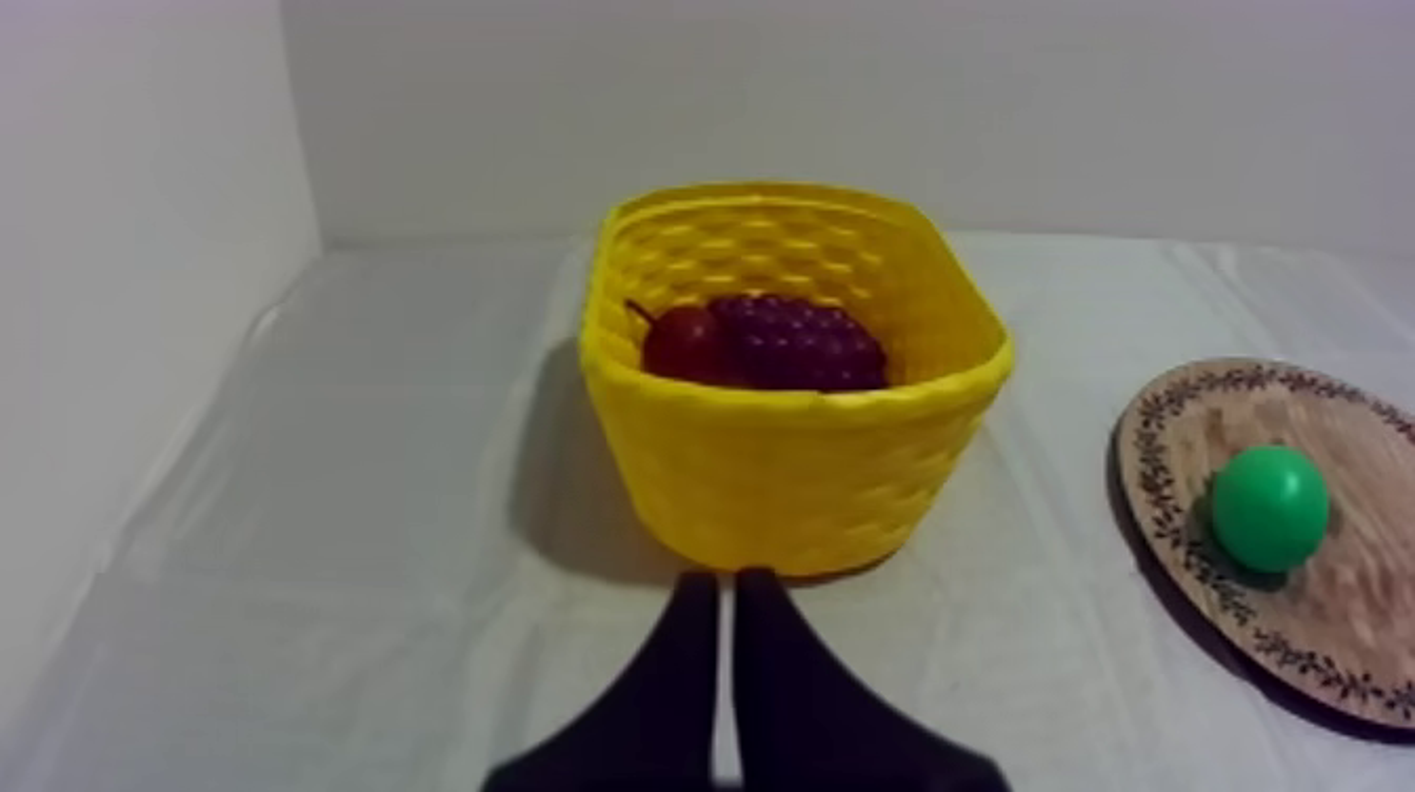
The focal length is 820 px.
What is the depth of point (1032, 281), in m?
0.639
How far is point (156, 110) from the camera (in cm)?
43.6
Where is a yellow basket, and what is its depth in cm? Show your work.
Pixel: (784, 479)
Endpoints: (586, 379), (1003, 379)
Size in the image = 1003 - 586 = 417 px
Actual size ≈ 17.3 cm
Depth = focal length · actual size / size in the image = 820 · 17.3 / 417 = 34.0 cm
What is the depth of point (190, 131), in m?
0.482
